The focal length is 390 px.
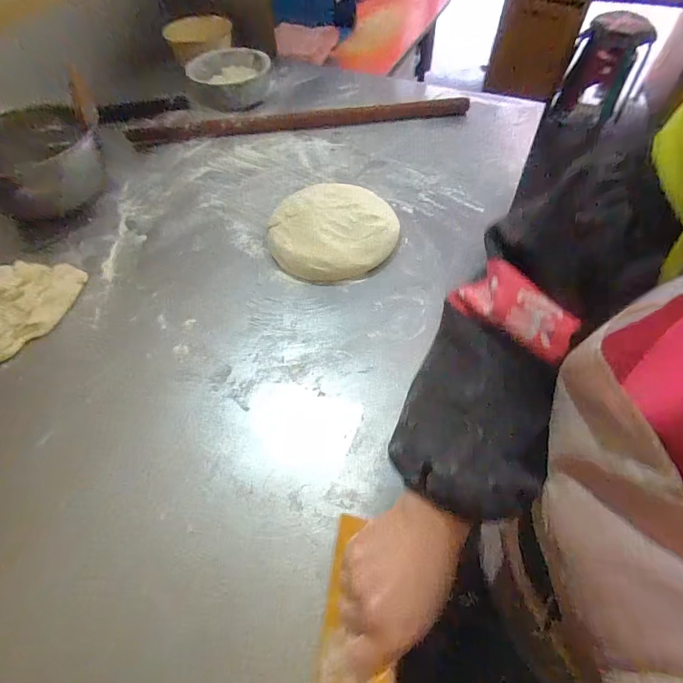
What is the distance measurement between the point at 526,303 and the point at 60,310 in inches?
24.55

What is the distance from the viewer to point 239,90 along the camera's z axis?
2.882ft

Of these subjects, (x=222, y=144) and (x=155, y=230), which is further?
(x=222, y=144)

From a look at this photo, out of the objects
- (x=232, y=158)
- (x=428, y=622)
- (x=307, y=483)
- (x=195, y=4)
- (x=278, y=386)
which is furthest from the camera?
(x=195, y=4)

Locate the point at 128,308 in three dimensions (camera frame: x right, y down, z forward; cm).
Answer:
(-32.1, -5.0, 58.3)

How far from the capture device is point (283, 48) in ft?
3.964

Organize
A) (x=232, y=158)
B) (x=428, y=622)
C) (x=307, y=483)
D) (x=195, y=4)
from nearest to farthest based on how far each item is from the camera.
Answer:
(x=428, y=622) → (x=307, y=483) → (x=232, y=158) → (x=195, y=4)

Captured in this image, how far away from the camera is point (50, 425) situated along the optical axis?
477 mm

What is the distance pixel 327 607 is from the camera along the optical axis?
1.155ft

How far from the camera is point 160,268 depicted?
2.098 feet

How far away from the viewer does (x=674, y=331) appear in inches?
6.54

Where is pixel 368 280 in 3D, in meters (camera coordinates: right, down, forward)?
(0.041, -0.095, 0.599)

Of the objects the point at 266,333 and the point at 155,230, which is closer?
the point at 266,333

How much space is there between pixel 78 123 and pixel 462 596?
975mm

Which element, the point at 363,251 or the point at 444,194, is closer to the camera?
the point at 363,251

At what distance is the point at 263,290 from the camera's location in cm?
59.9

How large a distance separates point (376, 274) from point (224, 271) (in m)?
0.247

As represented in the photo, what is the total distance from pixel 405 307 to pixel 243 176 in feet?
1.469

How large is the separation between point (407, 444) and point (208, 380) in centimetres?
31.6

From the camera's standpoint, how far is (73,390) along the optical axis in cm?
50.3

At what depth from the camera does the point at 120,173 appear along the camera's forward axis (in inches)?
28.79

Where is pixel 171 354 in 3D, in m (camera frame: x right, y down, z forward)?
(-0.235, 0.018, 0.532)
